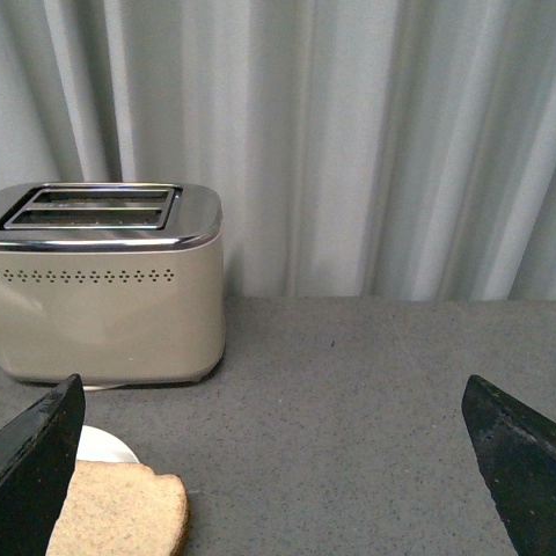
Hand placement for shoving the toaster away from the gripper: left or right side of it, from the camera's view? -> Right.
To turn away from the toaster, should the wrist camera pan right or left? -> Right.
